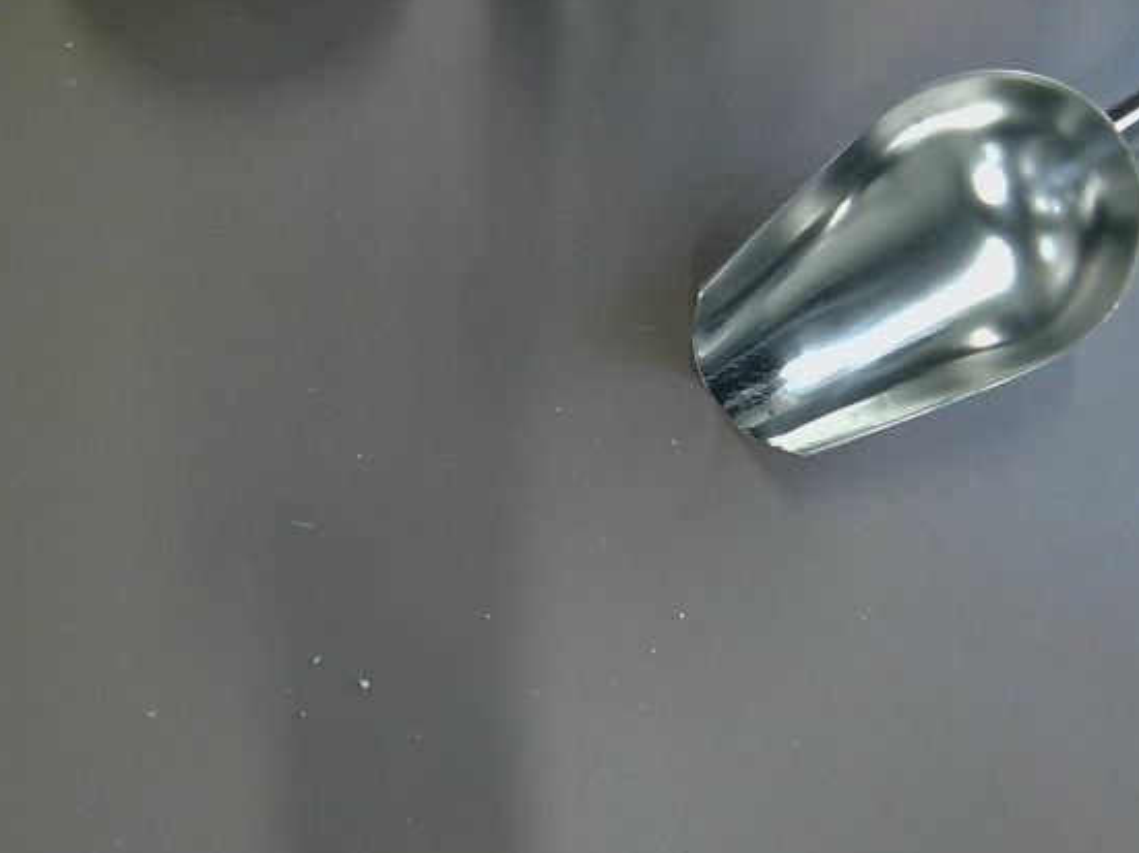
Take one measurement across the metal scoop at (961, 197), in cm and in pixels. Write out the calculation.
Real size ≈ 9.7 cm
Opposite edges: (900, 106), (1064, 352)
Size in pixels = sqrt((1064 - 900)^2 + (352 - 106)^2) = 296 px
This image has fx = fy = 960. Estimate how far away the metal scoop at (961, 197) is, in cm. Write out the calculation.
Distance from the camera = focal length * real size / size in pixels = 960 * 9.7 / 296 = 31.5 cm
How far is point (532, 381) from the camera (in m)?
0.346
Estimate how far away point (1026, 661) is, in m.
0.338
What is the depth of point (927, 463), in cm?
34.0
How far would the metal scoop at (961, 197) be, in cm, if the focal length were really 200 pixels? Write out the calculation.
Distance from the camera = focal length * real size / size in pixels = 200 * 9.7 / 296 = 6.6 cm
